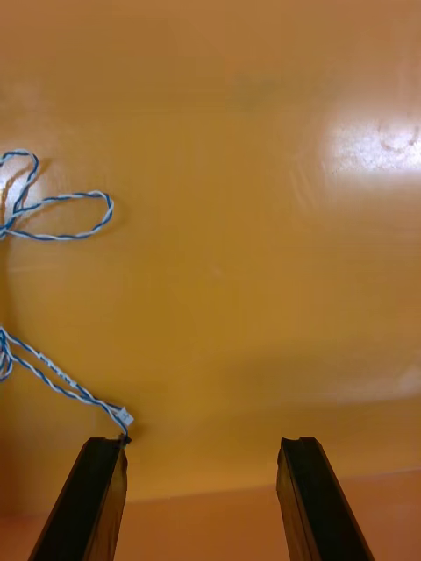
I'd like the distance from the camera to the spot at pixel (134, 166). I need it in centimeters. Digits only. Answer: 15.8
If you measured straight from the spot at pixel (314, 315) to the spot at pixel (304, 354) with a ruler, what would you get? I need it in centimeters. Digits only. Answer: 2.1
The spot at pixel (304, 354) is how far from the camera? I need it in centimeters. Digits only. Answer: 17.9
